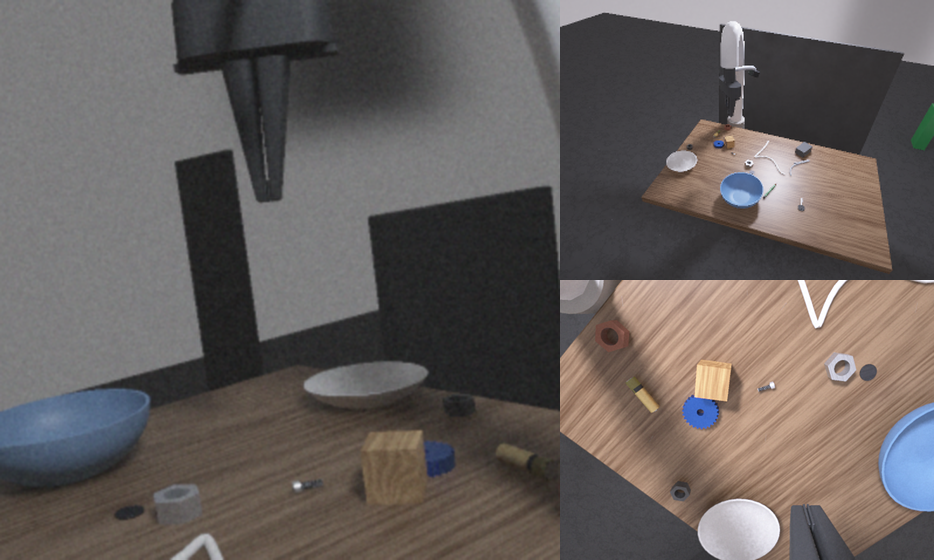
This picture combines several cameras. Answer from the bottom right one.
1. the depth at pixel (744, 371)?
354 mm, roughly.
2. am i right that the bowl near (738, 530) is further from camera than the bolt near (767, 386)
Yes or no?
yes
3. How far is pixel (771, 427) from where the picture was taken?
Roughly 385 mm from the viewpoint.
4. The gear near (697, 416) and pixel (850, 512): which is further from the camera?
The farther one is pixel (850, 512).
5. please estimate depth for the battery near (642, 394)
It's about 347 mm away.
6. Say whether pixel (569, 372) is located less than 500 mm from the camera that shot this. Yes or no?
yes
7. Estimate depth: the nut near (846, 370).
Looks like 348 mm.
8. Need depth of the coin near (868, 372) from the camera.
357 mm.
